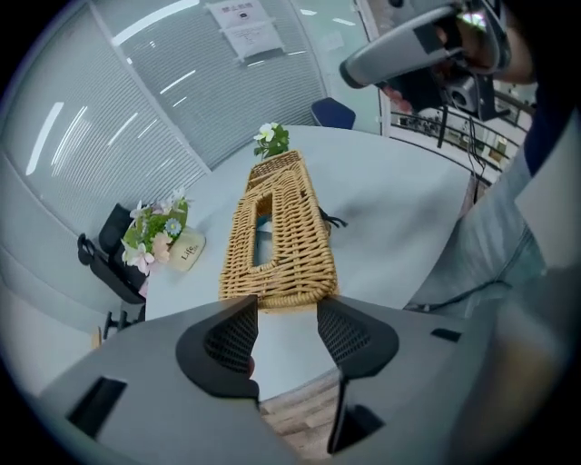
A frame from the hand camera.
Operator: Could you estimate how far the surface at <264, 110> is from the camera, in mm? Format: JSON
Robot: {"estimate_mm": 707}
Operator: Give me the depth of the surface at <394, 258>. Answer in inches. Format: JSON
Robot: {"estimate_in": 6.8}
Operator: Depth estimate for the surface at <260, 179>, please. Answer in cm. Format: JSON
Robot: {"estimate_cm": 27.7}
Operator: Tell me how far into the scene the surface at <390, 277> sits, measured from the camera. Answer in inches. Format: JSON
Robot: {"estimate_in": 6.4}
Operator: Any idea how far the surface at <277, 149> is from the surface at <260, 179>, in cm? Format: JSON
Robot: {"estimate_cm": 12.5}
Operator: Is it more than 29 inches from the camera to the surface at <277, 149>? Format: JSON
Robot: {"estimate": false}
